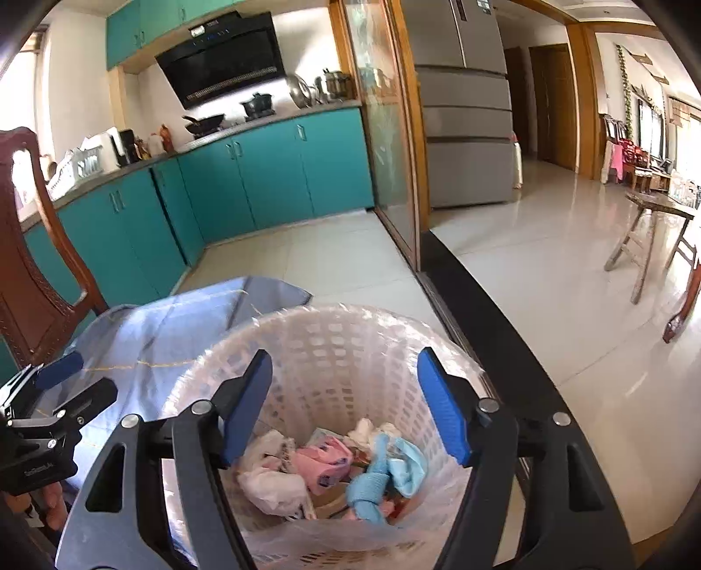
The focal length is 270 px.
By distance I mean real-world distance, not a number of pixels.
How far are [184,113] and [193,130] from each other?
42.5 cm

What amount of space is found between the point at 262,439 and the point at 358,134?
1.710 meters

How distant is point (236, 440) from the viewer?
0.229 feet

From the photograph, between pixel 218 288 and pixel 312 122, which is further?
pixel 312 122

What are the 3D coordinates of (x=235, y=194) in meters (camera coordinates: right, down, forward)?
(-0.757, -0.605, 1.636)

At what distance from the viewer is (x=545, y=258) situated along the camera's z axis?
1.117m

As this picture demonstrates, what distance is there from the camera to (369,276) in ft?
4.015

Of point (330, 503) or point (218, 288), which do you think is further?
point (218, 288)

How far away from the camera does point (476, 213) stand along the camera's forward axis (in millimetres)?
1632

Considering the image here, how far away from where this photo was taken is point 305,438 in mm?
321

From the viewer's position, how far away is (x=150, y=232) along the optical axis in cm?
113.1

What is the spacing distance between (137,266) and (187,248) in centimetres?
52.1

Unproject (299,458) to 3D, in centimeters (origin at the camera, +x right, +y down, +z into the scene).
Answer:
(-5.6, 20.4, 26.5)

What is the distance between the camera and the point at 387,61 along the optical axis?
78.7 cm

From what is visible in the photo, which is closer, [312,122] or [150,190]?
[150,190]

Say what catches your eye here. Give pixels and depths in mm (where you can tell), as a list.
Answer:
- white plastic bag (272, 482): 205 mm
- white lattice waste basket (350, 342): 295 mm
- wooden chair (31, 245)
- pink packet (324, 464): 252 mm
- wooden bench (648, 228)
- knotted blue cloth (368, 487): 232 mm

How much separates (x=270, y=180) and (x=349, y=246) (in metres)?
0.710

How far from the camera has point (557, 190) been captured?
1.955 metres
